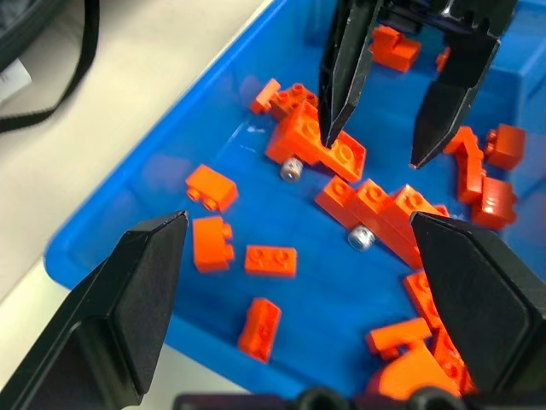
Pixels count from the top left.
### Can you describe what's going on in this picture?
A blue plastic bin sits on a pale surface with many orange-red toy building bricks scattered inside, some joined together. Two small silvery cylindrical pieces lie among them. Black gripper parts reach in from the top and the lower corners of the view.

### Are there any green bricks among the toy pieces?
No, none are green.

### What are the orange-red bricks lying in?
A blue plastic bin.

### Estimate depth: the point located at (361, 237). Give it in inches. Just the number.
7.9

